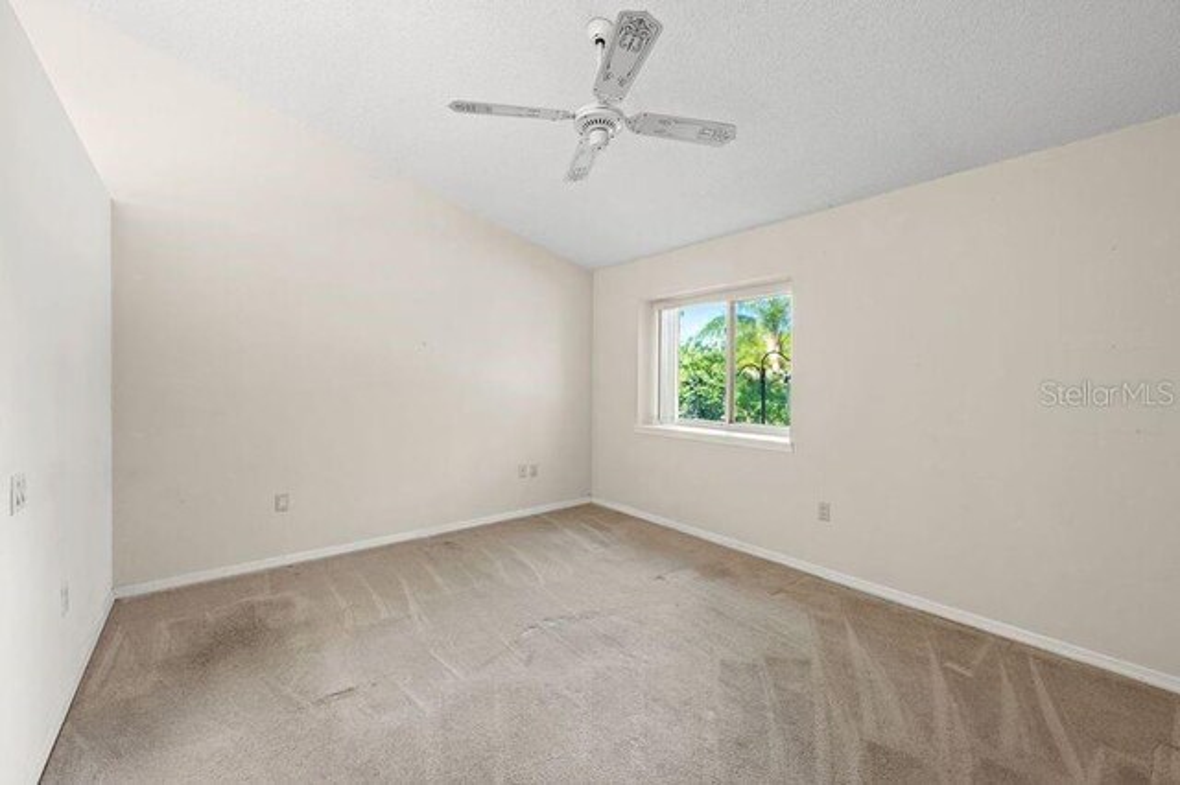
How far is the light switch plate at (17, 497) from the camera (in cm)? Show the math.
Edge pixels: (16, 473), (16, 515)
Actual span: about 12.3 cm
Span in pixels = 515 - 473 = 42 px
Focal length: about 520 px
Distance from the camera = focal length * actual span / span in pixels = 520 * 12.3 / 42 = 152.3 cm
